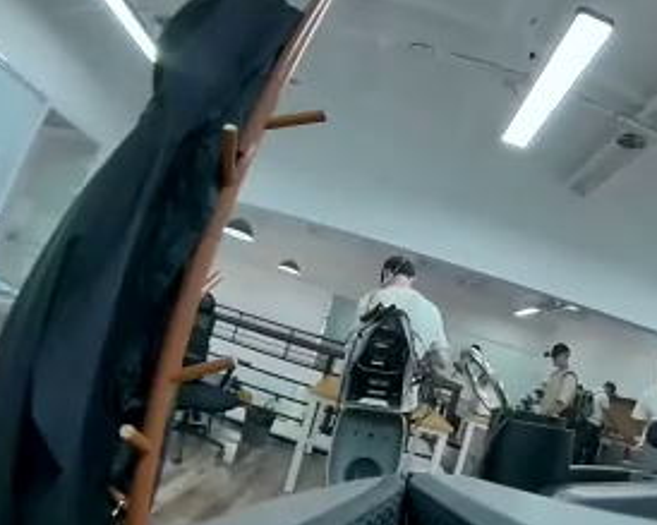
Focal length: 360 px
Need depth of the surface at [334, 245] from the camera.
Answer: 4.64 metres.
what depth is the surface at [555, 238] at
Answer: 3.36 metres.
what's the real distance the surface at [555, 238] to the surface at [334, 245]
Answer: 2.63 metres.
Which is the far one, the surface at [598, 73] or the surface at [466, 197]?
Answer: The surface at [466, 197].
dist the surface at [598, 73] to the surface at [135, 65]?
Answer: 4.56 metres.
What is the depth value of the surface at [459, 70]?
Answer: 2.98 metres.
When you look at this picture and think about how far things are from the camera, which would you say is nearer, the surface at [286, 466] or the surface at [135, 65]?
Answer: The surface at [286, 466].
